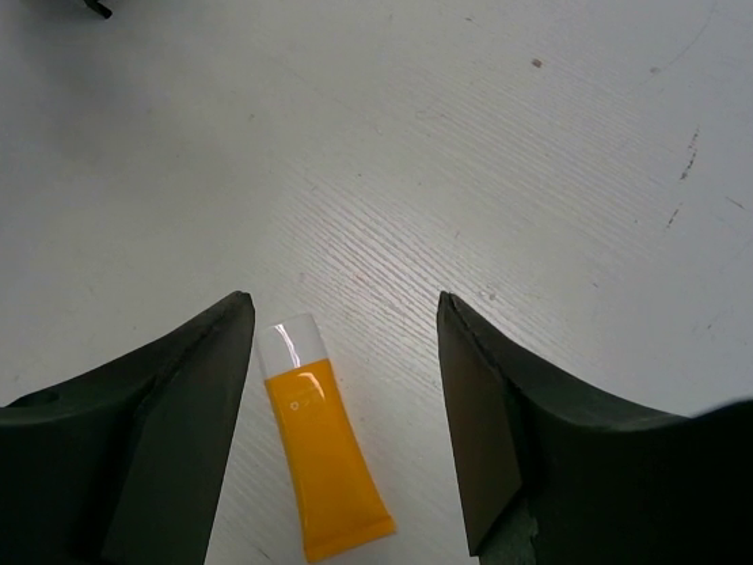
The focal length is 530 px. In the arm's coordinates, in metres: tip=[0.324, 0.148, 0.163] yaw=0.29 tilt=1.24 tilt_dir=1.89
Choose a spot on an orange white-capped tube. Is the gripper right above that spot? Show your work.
Orange white-capped tube: pixel (343, 514)
Where the gripper would land: (372, 372)
Error right in the picture ~ -0.013 m
Error up in the picture ~ -0.068 m
Picture right, in the arm's axes = (cos(yaw), sin(yaw)) = (cos(0.29), sin(0.29)) = (0.958, 0.286)
Picture up, in the arm's axes = (-sin(yaw), cos(yaw)) = (-0.286, 0.958)
Move = error right * picture right + error up * picture up = -0.013 * (0.958, 0.286) + (-0.068) * (-0.286, 0.958) = (0.007, -0.069) m
Target = tip + move = (0.324, 0.148) + (0.007, -0.069) = (0.331, 0.079) m
Distance to move = sqrt(0.007**2 + (-0.069)**2) = 0.069 m
Lined up (within 0.02 m)? 0.069 >= 0.02, so no
